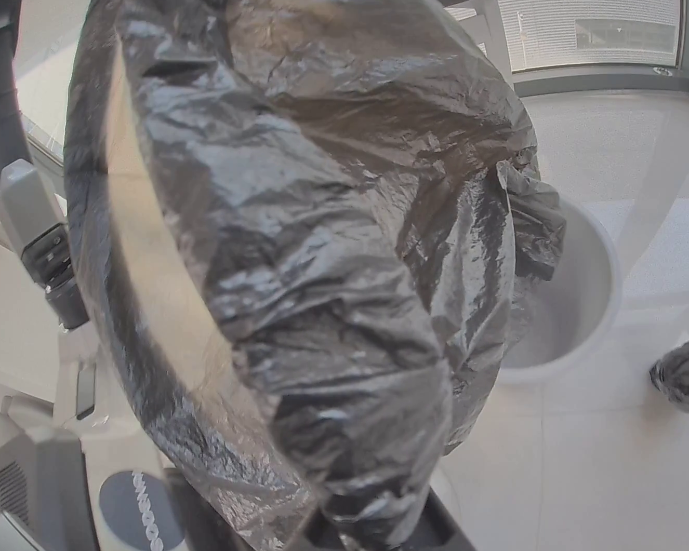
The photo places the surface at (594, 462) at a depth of 9.3 inches.
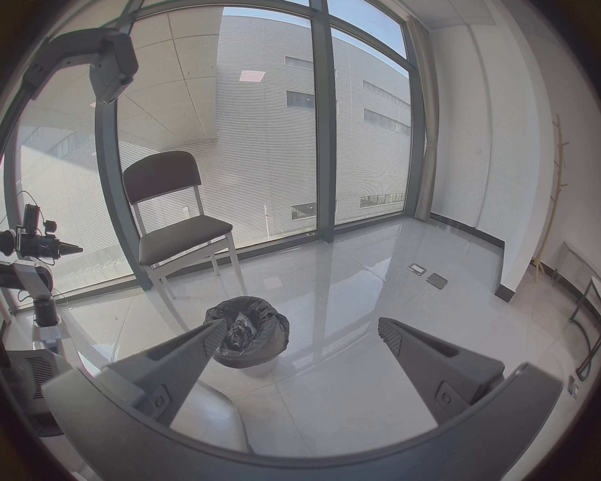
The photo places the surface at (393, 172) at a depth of 67.5 inches.
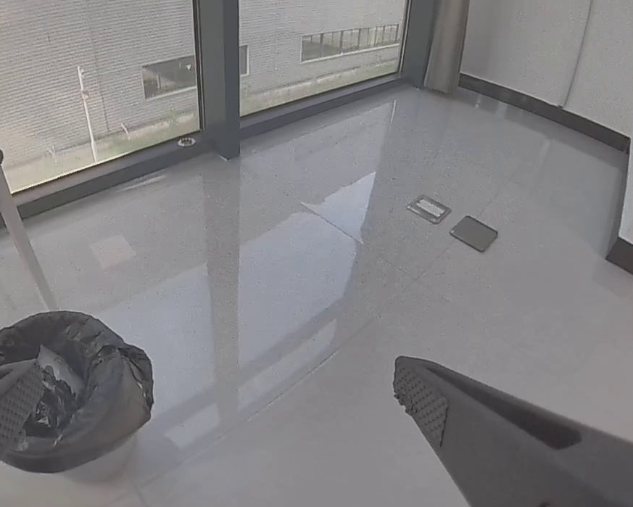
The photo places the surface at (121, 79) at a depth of 40.1 inches.
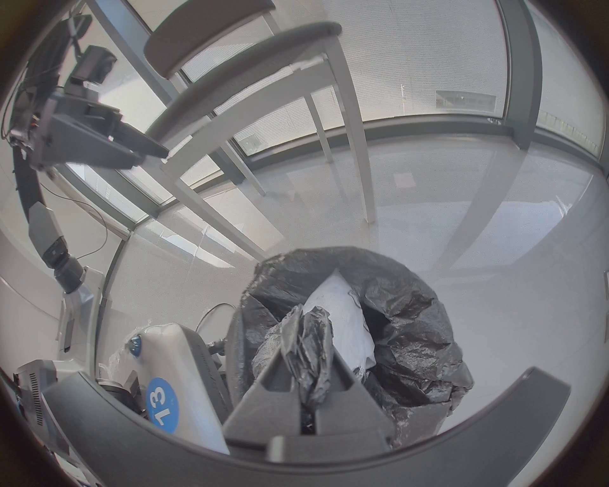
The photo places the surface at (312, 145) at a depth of 27.2 inches.
